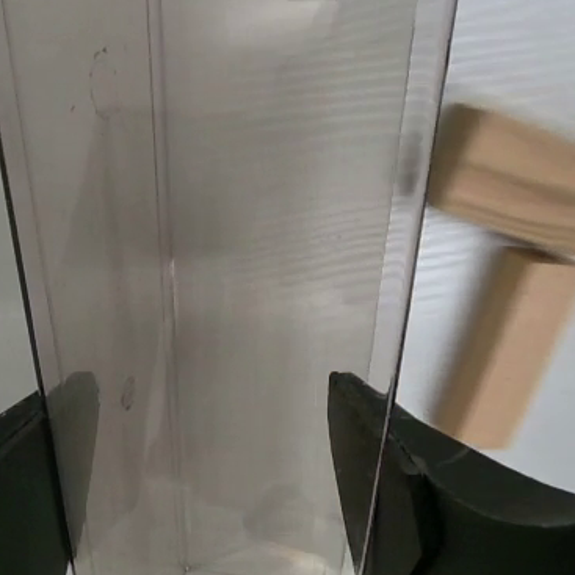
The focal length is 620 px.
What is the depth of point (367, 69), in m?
0.16
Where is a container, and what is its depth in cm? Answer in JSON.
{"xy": [216, 97], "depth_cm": 15.3}
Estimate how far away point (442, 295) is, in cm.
20.4
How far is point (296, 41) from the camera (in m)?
0.15
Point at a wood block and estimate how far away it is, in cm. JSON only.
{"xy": [533, 289], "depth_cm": 19.7}
